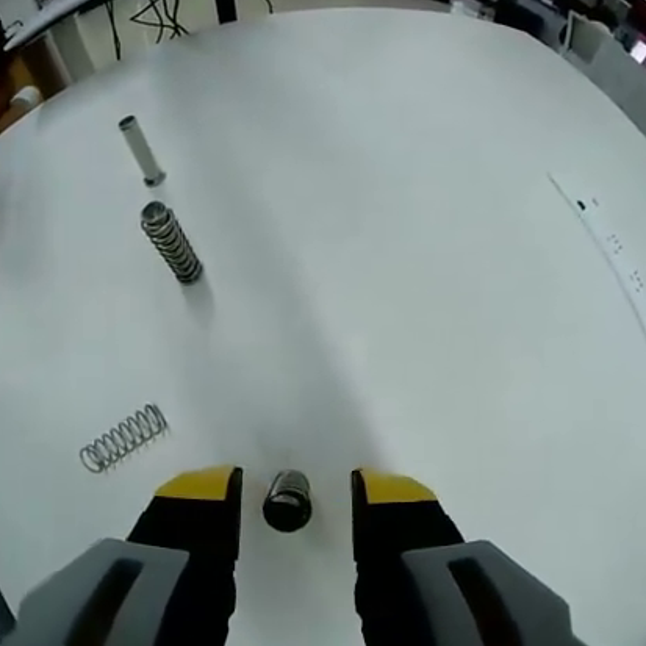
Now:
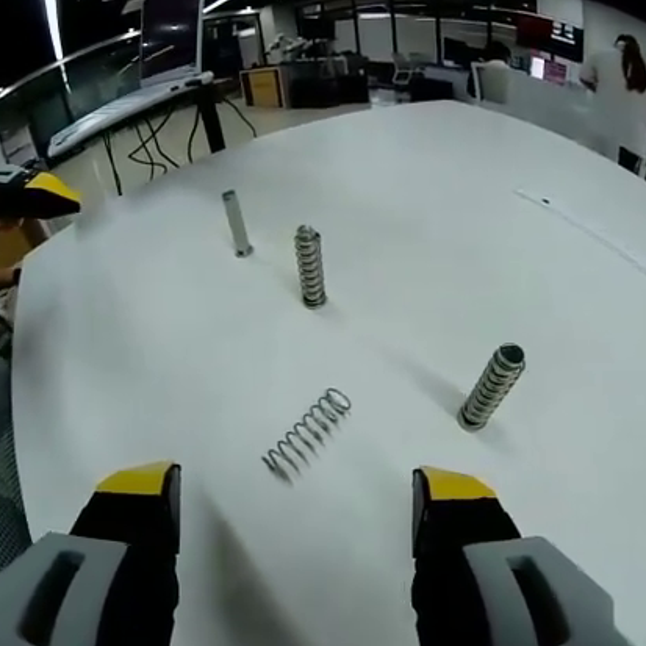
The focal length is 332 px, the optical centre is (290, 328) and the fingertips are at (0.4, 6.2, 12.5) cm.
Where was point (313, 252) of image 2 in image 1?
[169, 231]
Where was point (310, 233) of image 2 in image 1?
[162, 212]
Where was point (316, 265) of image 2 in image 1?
[178, 242]
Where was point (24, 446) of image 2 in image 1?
out of view
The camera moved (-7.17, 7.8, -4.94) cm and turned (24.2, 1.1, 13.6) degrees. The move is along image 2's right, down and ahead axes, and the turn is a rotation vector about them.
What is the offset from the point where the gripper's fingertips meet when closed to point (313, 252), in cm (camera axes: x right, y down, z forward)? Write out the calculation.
Match in image 1: (169, 231)
Lens distortion: small
With the camera's turn undone = (169, 231) rotated by (-24.2, -1.1, -13.6) degrees = (161, 404)
Disparity in x = 161 - 313 = -152 px
Pixels from centre = 161 - 290 = -129 px
Depth = (focal length × move right - pixels from centre × move ahead) / disparity = (332 × (-7.17) - (-129) × (-4.94)) / (-152) = (-2380.44 - 637.26) / (-152) = -3017.7 / (-152) = 19.9 cm
Right of the camera = (x - centre x) × depth / focal length = (313 - 290) × 19.9 / 332 = 1.4 cm
Down from the camera = (y - centre y) × depth / focal length = (252 - 328) × 19.9 / 332 = -4.6 cm
Offset = (right, down, depth) - fingertips = (1.4, -4.6, 19.9) - (0.4, 6.2, 12.5) = (1.0, -10.8, 7.4) cm
If I closed now, would that point be between the fingertips? no
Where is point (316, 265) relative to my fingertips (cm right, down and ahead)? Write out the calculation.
Match in image 1: (178, 242)
Lens distortion: small
With the camera's turn undone = (178, 242) rotated by (-24.2, -1.1, -13.6) degrees = (171, 413)
Disparity in y = 413 - 265 = 148 px
Pixels from centre = 413 - 328 = 85 px
Depth = (focal length × move down - pixels from centre × move ahead) / disparity = (332 × 7.8 - 85 × (-4.94)) / 148 = (2589.6 - (-419.9)) / 148 = 3009.5 / 148 = 20.3 cm
Right of the camera = (x - centre x) × depth / focal length = (316 - 290) × 20.3 / 332 = 1.6 cm
Down from the camera = (y - centre y) × depth / focal length = (265 - 328) × 20.3 / 332 = -3.9 cm
Offset = (right, down, depth) - fingertips = (1.6, -3.9, 20.3) - (0.4, 6.2, 12.5) = (1.2, -10.1, 7.8) cm
If I closed now, would that point be between the fingertips? no
